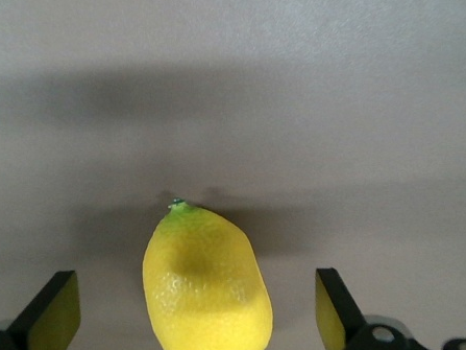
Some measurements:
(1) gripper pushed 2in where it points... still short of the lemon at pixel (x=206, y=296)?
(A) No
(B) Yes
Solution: A
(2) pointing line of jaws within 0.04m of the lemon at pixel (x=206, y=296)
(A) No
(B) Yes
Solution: B
